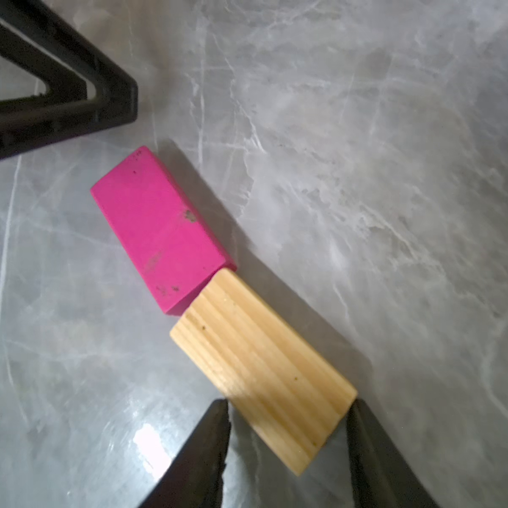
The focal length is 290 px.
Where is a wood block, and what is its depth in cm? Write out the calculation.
Location: (283, 387)
Opposite edges: (191, 303), (329, 435)
Span in the image = sqrt((329 - 191)^2 + (435 - 303)^2) = 191 px
Actual span: about 5.9 cm
Depth = focal length * actual span / span in the image = 290 * 5.9 / 191 = 9.0 cm
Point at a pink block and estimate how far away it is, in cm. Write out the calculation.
Location: (176, 252)
Opposite edges: (127, 253), (193, 207)
Span in the image = sqrt((193 - 127)^2 + (253 - 207)^2) = 80 px
Actual span: about 2.9 cm
Depth = focal length * actual span / span in the image = 290 * 2.9 / 80 = 10.5 cm
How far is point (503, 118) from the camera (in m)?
0.12
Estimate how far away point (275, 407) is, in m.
0.09
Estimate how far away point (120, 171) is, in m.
0.11
